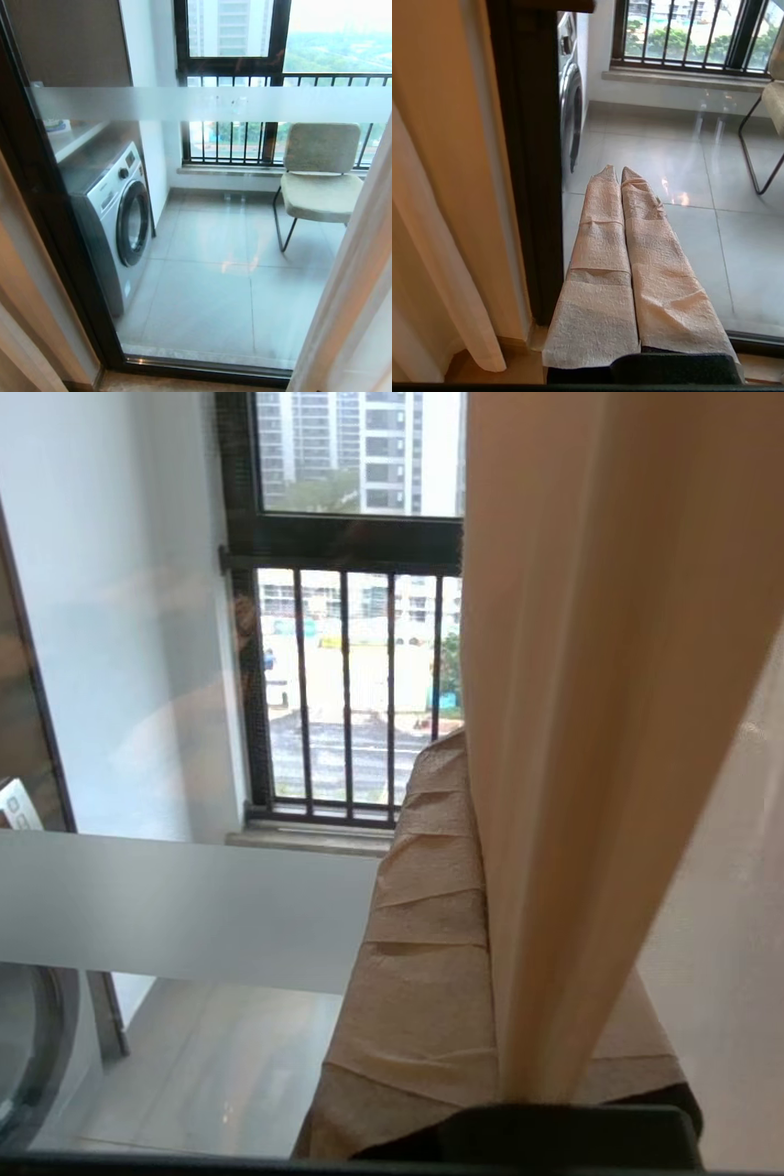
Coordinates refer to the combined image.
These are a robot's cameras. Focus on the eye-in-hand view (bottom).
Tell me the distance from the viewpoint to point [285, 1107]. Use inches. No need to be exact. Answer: It's about 51 in away.
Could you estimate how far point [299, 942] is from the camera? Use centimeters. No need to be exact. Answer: Estimated at 55 cm.
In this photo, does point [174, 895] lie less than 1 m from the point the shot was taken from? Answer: Yes.
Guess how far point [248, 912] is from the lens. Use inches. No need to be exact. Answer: 22 in or so.
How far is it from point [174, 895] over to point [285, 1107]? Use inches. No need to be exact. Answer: My estimate is 35 in.
